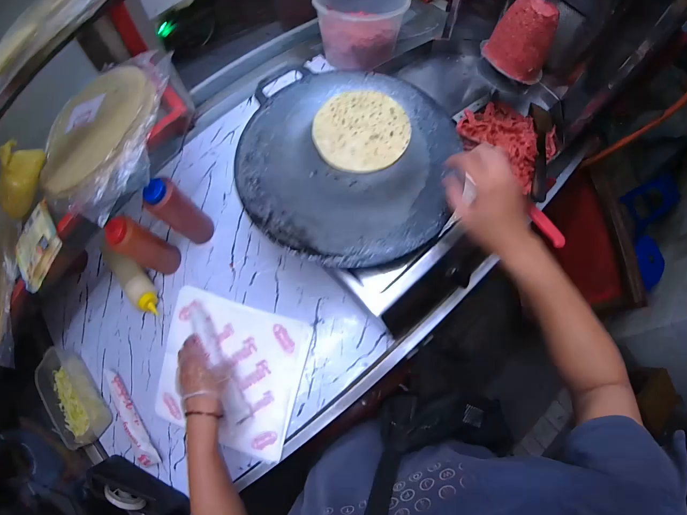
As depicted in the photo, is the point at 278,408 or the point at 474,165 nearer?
the point at 474,165

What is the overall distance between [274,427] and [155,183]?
434 mm

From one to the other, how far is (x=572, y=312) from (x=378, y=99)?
42.7 cm

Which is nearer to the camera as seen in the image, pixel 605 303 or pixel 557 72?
pixel 557 72

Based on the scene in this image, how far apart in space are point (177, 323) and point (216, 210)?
23.1 cm

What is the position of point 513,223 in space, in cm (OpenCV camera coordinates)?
(19.3, -3.9, 34.1)

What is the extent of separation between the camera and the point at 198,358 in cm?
48.1

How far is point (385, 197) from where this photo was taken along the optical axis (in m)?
0.451

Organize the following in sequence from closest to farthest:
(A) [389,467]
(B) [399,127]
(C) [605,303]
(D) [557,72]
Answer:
(A) [389,467]
(B) [399,127]
(D) [557,72]
(C) [605,303]

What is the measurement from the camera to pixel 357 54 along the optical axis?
62.4 cm

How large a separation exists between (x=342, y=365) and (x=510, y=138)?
516 millimetres

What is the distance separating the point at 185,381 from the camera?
44.9 centimetres

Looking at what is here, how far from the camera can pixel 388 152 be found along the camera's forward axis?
1.543 ft

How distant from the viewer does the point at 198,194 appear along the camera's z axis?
0.634 metres

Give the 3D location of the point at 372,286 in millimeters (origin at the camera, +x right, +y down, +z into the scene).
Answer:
(39, 39, 451)

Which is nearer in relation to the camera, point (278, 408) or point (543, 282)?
point (543, 282)

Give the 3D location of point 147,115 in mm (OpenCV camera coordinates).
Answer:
(-271, -187, 357)

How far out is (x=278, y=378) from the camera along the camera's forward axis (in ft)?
1.745

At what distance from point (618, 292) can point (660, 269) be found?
3.760 feet

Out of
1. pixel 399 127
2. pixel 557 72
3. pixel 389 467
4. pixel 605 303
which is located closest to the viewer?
pixel 389 467

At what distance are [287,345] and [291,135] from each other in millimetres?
341

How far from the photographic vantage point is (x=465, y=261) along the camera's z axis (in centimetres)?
49.0

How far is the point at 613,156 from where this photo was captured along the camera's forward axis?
5.431 ft
